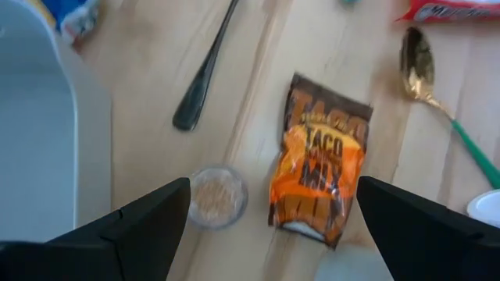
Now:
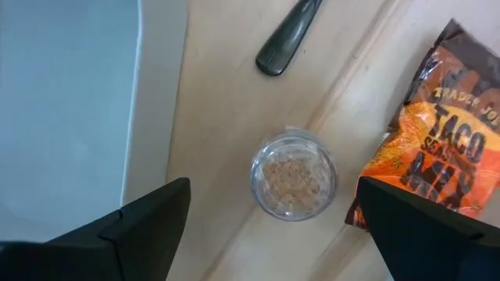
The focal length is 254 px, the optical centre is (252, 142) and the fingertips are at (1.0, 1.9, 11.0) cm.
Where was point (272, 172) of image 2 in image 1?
[197, 193]
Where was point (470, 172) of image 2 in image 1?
[338, 164]
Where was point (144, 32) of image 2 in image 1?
[78, 107]
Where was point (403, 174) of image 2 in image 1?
[299, 177]
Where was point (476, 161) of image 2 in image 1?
[341, 156]
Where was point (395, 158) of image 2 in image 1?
[290, 168]
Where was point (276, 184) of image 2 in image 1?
[202, 201]
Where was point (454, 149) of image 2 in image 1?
[324, 151]
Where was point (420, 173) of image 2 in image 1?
[309, 174]
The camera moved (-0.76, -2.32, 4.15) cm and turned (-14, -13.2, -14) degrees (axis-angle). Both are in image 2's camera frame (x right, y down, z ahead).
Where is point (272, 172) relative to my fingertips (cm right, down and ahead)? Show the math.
Match in image 1: (197, 193)
Lens distortion: small
With the camera's turn undone = (197, 193) rotated by (14, 13.2, 14) degrees = (254, 123)
Parallax in y = 123 - 172 = -49 px
Pixels from centre = 123 - 142 = -19 px
Depth = (focal length · move down - pixels from centre · move ahead) / parallax = (254 · (-2.32) - (-19) · 4.15) / (-49) = (-589.28 - (-78.85)) / (-49) = -510.43 / (-49) = 10.4 cm
Right of the camera = (x - centre x) · depth / focal length = (272 - 252) · 10.4 / 254 = 0.8 cm
Down from the camera = (y - centre y) · depth / focal length = (172 - 142) · 10.4 / 254 = 1.2 cm
Offset = (right, down, depth) - fingertips = (0.8, 1.2, 10.4) - (1.0, 1.9, 11.0) = (-0.2, -0.7, -0.6) cm
Is that point where the fingertips would close? yes
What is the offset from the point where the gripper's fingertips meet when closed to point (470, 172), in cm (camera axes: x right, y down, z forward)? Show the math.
Match in image 1: (338, 164)
Lens distortion: small
With the camera's turn undone = (338, 164) rotated by (14, 13.2, 14) degrees = (408, 131)
Parallax in x = 408 - 470 = -62 px
Pixels from centre = 408 - 252 = 156 px
Depth = (focal length · move right - pixels from centre · move ahead) / parallax = (254 · (-0.76) - 156 · 4.15) / (-62) = (-193.04 - 647.4) / (-62) = -840.44 / (-62) = 13.6 cm
Right of the camera ≈ 11.9 cm
Down from the camera ≈ 1.6 cm
Offset = (right, down, depth) - fingertips = (11.9, 1.6, 13.6) - (1.0, 1.9, 11.0) = (10.9, -0.3, 2.6) cm
Is that point where the fingertips would close? no
